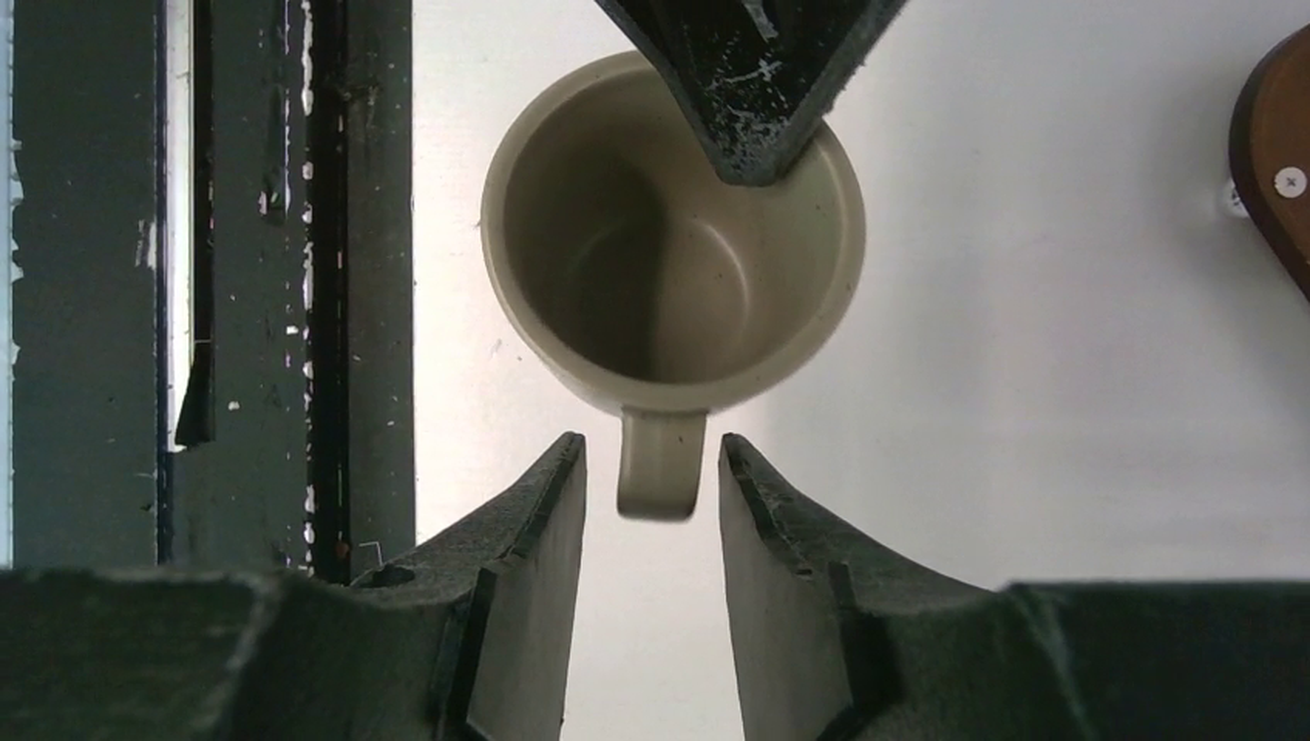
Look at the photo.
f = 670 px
I'm trying to tell which is farther from the camera, the handle or the mug. Format: JSON Answer: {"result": "mug"}
I need the width of the handle. Report lengths in mm. Format: JSON Answer: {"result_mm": 13}
distance from the handle at (661, 436) to the mug at (675, 278) (mm)? Format: JSON Answer: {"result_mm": 51}
